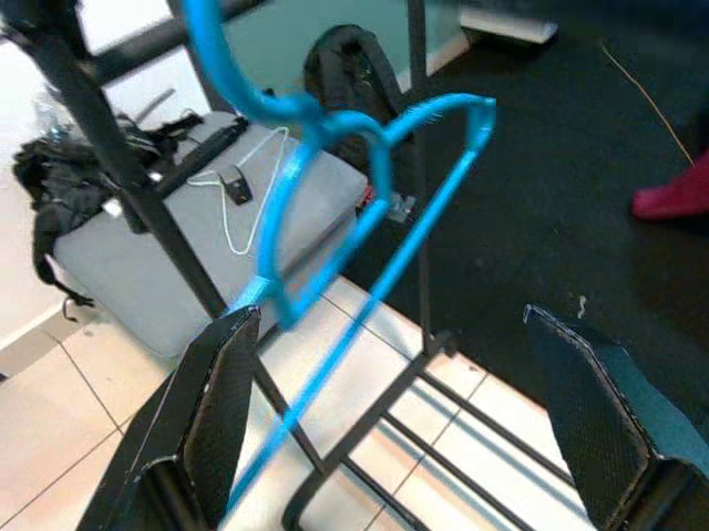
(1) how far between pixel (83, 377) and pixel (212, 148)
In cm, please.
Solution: 68.3 cm
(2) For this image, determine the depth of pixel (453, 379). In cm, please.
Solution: 99.2 cm
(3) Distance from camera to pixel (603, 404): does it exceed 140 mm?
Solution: No
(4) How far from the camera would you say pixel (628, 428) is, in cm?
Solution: 7.2 cm
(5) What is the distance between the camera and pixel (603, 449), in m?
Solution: 0.079 m
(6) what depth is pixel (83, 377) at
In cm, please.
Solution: 114.7 cm
